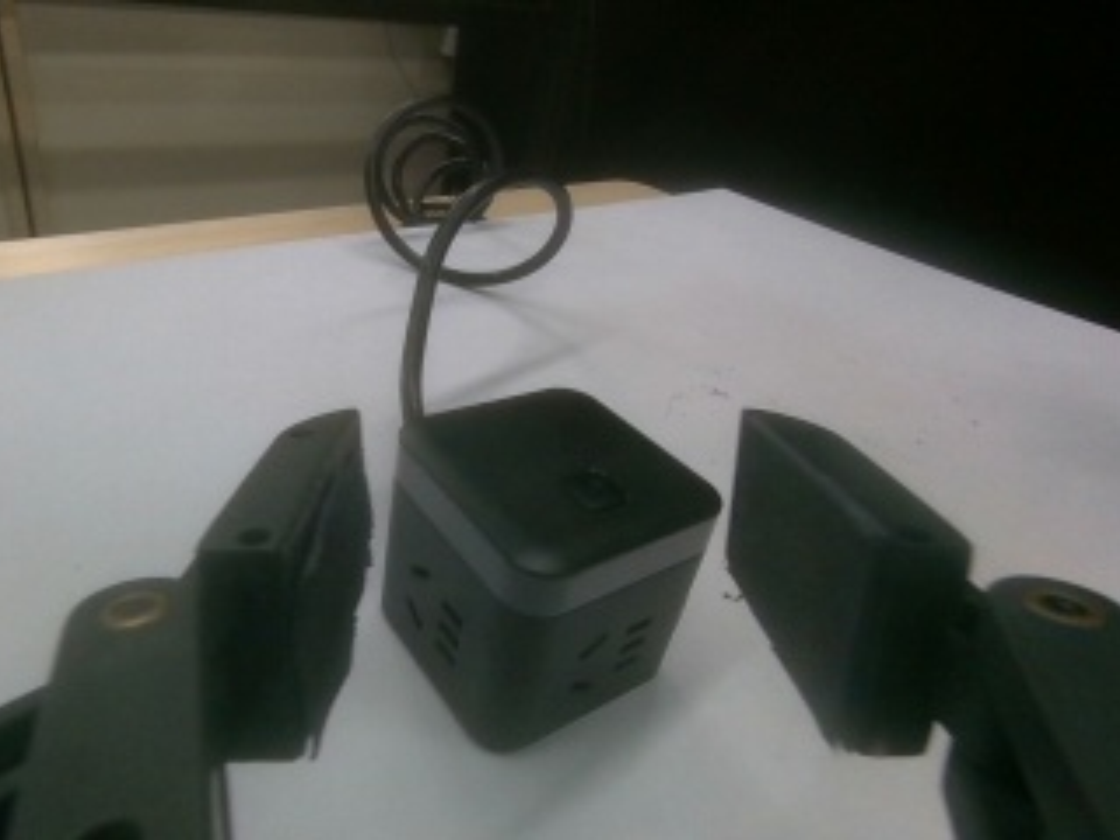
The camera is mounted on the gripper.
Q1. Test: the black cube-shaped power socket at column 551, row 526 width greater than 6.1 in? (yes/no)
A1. no

